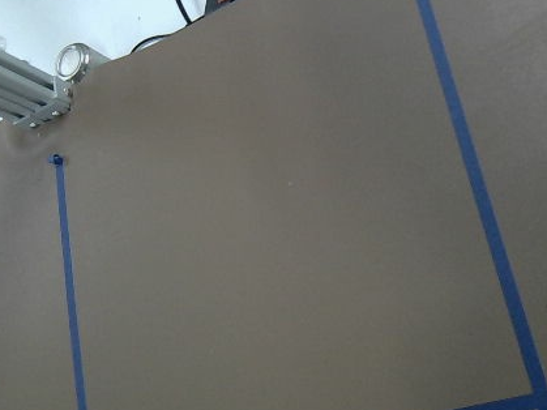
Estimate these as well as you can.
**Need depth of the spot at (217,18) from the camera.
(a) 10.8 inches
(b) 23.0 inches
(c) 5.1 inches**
(b)

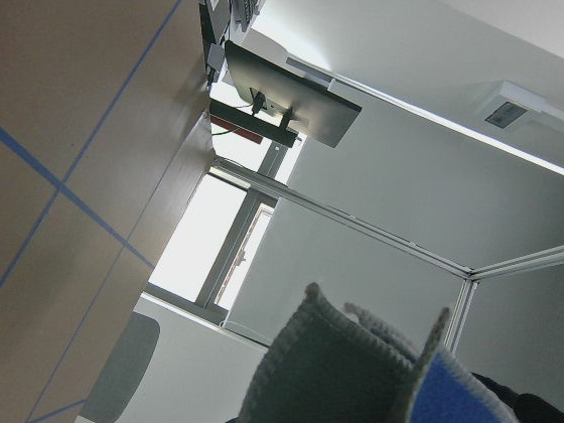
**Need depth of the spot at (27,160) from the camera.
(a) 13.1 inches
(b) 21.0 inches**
(b)

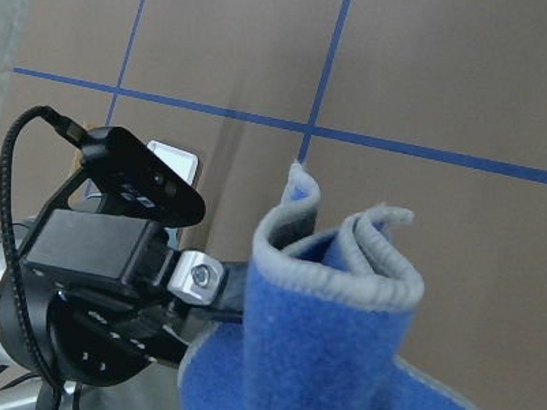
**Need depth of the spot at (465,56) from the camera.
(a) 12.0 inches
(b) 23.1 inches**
(b)

